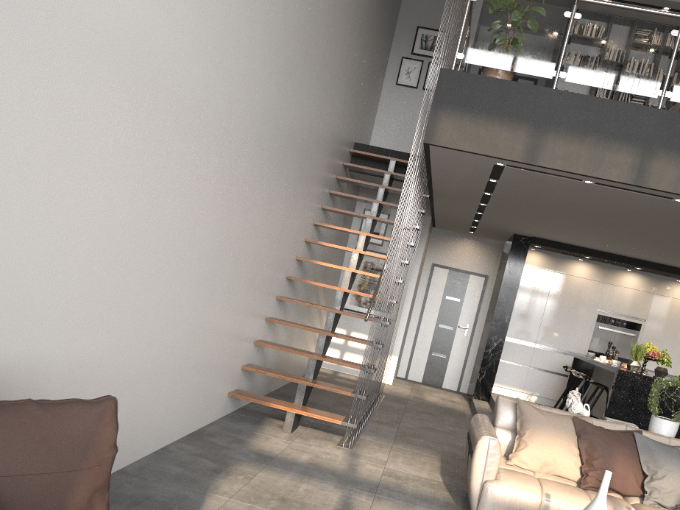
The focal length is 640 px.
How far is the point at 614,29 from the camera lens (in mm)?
5413

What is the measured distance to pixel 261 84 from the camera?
496 centimetres

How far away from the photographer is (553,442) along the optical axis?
440cm

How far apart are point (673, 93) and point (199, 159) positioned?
12.3 feet

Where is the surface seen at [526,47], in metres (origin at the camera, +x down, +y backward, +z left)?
(-1.64, -5.51, -1.50)

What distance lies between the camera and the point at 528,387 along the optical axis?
9.73 m

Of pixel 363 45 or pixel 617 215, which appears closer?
pixel 617 215

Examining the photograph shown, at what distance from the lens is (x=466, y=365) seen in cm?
1094

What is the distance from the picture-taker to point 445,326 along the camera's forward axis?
36.2 ft

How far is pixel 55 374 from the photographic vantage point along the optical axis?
9.63ft

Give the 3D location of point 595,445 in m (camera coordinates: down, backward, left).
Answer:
(1.33, -4.37, -1.80)

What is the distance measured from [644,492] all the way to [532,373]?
18.1 ft

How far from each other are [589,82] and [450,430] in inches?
153

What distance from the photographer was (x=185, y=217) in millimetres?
4049

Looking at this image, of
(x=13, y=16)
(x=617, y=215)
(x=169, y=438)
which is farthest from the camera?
(x=617, y=215)

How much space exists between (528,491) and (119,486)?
2511 mm

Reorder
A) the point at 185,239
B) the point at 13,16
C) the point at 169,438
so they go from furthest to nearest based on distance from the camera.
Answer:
1. the point at 169,438
2. the point at 185,239
3. the point at 13,16

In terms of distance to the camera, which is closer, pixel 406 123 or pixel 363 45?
pixel 363 45

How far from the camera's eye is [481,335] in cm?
1093

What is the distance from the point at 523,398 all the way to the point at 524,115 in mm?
5642

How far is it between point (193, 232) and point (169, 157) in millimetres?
632

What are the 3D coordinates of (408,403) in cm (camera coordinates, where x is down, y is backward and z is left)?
(199, -849, -93)

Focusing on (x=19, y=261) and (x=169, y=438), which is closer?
(x=19, y=261)
